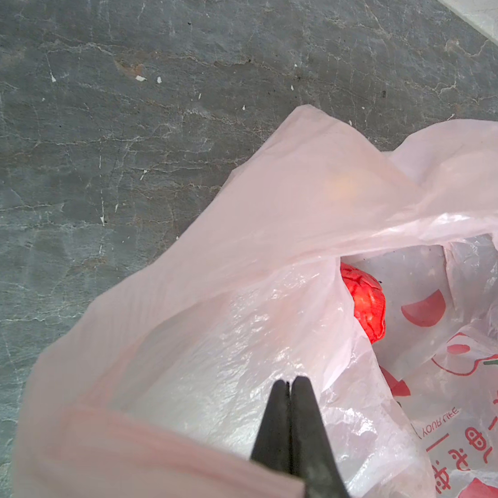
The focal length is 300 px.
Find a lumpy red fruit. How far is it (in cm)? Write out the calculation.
Location: (365, 290)
Edge pixels: (357, 269), (380, 338)
Apparent size = √((380 − 357)² + (338 − 269)²) = 73 px
True size ≈ 5.6 cm
Distance from the camera = focal length × true size / apparent size = 300 × 5.6 / 73 = 23.0 cm
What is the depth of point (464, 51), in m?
0.430
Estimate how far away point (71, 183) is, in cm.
22.0
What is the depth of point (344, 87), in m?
0.334
